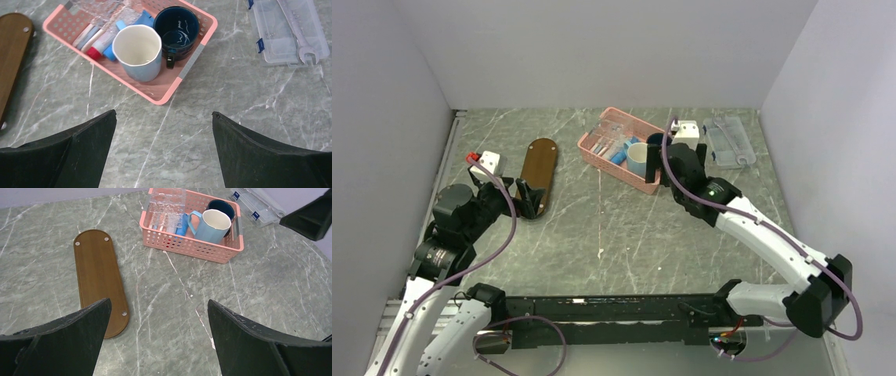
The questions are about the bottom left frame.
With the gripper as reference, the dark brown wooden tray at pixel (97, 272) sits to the left.
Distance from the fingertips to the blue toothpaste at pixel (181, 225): 43.4 cm.
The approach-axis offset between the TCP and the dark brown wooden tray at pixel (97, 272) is 20.7 cm.
